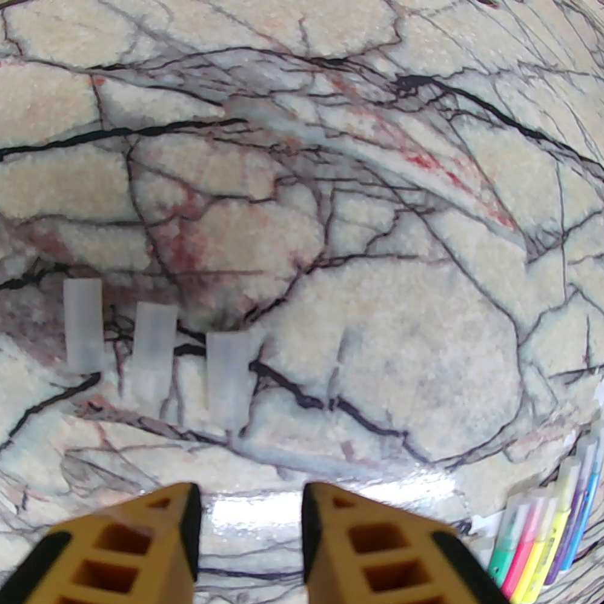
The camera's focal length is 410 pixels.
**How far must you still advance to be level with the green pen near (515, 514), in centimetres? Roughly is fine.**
2cm

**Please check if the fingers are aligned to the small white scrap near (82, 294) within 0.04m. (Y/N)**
N

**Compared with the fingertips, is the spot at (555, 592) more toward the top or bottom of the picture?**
bottom

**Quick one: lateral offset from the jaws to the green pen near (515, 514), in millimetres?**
155mm to the right

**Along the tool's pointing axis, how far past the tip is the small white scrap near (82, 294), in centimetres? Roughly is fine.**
7cm

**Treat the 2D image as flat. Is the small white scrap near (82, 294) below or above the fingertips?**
above

